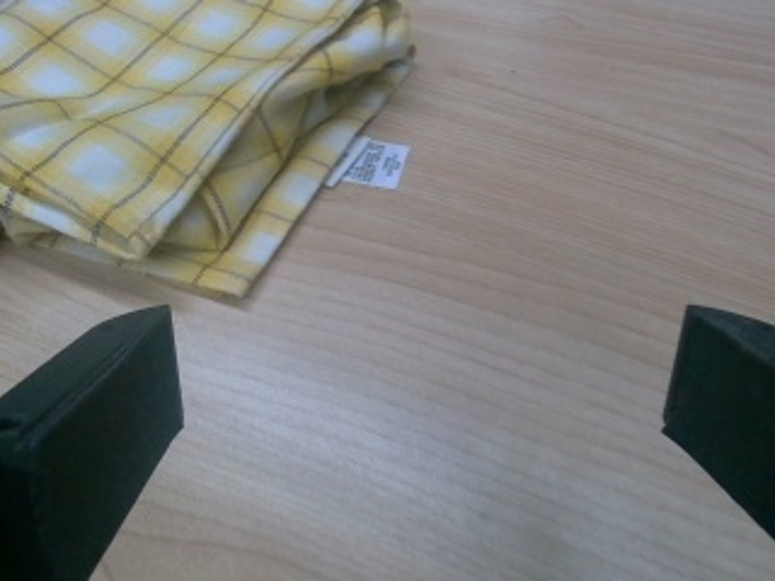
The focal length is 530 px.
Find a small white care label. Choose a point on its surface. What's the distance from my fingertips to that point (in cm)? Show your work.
Where the fingertips would meet: at (416, 320), depth ≈ 11.2 cm
Small white care label: at (371, 163), depth ≈ 20.9 cm
Ahead = object depth − fingertip depth = 20.9 − 11.2 = 9.7 cm
Right of the fingertips ≈ -1.0 cm
Down from the fingertips ≈ -5.7 cm
Distance = √(ahead² + right² + down²) = √(9.7² + (-1.0)² + (-5.7)²) = 11.3 cm
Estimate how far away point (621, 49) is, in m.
0.24
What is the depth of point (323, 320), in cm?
17.0
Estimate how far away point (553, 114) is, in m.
0.22
